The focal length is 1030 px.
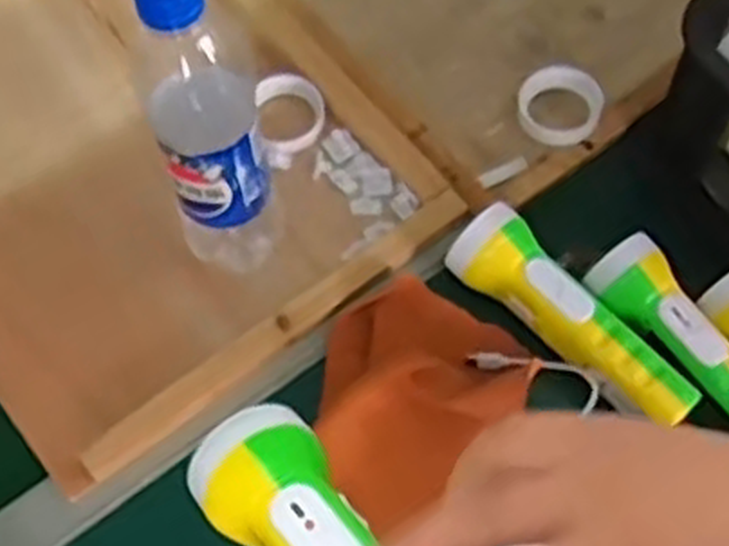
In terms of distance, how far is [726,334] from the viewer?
61.6cm

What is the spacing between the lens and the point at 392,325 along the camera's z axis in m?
0.633

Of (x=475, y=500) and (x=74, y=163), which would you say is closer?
(x=475, y=500)

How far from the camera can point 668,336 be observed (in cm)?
59.8

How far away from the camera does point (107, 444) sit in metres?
0.597

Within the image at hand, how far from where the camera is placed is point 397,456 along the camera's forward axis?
1.999 ft

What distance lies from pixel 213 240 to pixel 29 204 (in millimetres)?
137

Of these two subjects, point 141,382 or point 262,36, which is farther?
point 262,36

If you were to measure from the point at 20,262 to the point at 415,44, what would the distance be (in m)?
0.305

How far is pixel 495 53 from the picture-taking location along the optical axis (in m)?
0.726

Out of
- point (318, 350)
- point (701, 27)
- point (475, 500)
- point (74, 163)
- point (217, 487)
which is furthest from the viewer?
point (74, 163)

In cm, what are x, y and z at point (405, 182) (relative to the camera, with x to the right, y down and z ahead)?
(2.6, -5.7, 66.9)

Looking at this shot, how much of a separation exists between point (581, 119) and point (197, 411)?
31.6 cm

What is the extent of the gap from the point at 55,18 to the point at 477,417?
1.374ft

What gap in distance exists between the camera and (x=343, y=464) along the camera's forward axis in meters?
0.619

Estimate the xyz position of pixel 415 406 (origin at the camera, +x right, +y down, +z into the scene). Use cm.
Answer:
(3.0, 7.9, 60.4)

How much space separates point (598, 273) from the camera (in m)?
0.627

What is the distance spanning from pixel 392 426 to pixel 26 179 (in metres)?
0.301

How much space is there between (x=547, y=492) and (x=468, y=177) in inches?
15.25

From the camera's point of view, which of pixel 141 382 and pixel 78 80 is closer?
pixel 141 382

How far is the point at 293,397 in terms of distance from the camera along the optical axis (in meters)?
0.638

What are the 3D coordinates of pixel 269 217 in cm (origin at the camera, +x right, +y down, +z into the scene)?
(-5.9, -3.4, 64.9)

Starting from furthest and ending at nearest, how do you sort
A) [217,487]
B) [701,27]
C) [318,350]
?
[318,350] > [701,27] > [217,487]
